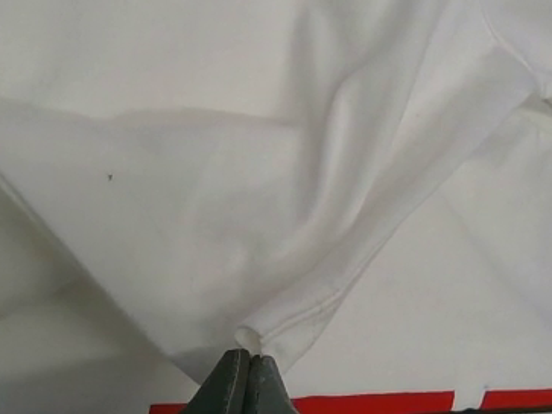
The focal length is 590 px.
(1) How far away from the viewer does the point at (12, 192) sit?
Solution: 138 mm
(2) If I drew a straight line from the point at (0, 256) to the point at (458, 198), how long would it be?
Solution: 174 mm
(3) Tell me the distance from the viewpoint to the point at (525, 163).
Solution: 267 mm
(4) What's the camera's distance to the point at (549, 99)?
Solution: 266 mm
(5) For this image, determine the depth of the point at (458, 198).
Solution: 242 mm
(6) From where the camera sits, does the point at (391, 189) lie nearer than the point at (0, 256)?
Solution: No
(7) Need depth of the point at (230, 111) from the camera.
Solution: 179 mm
